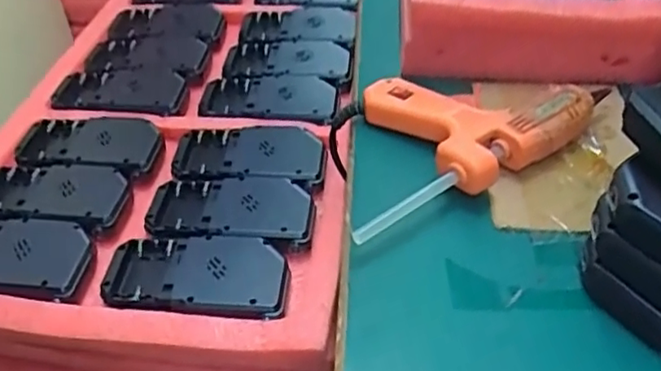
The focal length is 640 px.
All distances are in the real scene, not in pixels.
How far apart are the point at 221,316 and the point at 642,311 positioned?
227mm

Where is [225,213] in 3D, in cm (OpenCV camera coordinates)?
(-7.3, 1.9, 44.6)

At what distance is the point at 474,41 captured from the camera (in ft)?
1.444

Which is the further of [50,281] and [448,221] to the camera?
[50,281]

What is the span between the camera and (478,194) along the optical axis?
364 millimetres

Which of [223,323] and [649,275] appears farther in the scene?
[223,323]

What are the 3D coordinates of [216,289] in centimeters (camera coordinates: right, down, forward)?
(-7.0, 6.4, 39.8)

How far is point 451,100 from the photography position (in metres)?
0.408

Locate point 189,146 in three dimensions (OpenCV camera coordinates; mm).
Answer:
(-114, -32, 517)

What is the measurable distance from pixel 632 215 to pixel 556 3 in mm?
206

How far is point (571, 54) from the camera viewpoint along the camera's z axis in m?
0.447

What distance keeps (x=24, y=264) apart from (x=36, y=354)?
3.50 inches

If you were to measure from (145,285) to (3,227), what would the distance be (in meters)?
0.119

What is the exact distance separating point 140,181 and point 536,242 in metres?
0.295

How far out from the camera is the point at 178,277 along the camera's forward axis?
40.7 cm

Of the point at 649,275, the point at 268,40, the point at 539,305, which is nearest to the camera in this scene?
the point at 649,275

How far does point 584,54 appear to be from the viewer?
0.443 meters

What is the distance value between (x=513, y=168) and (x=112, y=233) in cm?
27.5

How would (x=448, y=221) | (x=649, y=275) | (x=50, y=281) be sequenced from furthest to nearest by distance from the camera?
(x=50, y=281)
(x=448, y=221)
(x=649, y=275)

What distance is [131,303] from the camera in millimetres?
399

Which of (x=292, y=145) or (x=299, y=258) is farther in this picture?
(x=292, y=145)

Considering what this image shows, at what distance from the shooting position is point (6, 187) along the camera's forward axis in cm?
49.0

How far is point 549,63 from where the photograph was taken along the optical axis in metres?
0.460
